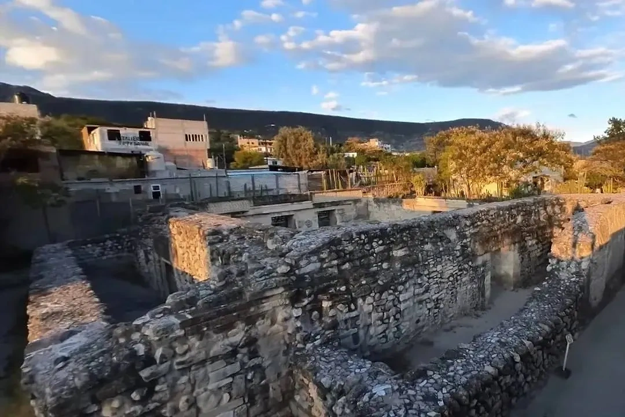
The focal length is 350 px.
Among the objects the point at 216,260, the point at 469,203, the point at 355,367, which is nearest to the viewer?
the point at 355,367

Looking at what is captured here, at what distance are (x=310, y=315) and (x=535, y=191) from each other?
1901 centimetres

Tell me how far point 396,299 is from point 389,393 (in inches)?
81.6

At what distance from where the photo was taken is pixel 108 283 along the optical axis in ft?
28.7

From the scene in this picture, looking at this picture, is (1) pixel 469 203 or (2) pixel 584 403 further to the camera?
(1) pixel 469 203

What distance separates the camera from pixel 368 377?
3.61 metres

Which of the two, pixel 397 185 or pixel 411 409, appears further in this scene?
pixel 397 185

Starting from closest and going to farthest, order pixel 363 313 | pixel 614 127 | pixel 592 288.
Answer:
pixel 363 313 < pixel 592 288 < pixel 614 127

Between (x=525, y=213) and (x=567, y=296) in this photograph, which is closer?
(x=567, y=296)

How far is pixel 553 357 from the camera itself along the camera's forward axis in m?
5.46

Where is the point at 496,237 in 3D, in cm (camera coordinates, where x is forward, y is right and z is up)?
(742, 394, -62)

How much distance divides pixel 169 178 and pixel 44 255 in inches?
435

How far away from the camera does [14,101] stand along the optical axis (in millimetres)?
24172

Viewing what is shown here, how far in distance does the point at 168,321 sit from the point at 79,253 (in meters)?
8.03

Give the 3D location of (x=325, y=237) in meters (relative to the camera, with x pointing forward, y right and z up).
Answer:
(4.80, 0.18, -0.40)

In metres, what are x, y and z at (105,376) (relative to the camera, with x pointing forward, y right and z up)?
(2.98, -1.78, -1.44)

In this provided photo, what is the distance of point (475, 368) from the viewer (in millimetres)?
4047

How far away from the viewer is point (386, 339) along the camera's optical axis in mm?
5262

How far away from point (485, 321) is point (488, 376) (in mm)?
2854

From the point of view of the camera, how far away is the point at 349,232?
194 inches

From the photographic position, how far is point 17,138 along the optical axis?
1316cm

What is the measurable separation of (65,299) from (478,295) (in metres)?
7.27

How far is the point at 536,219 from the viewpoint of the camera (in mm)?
8688
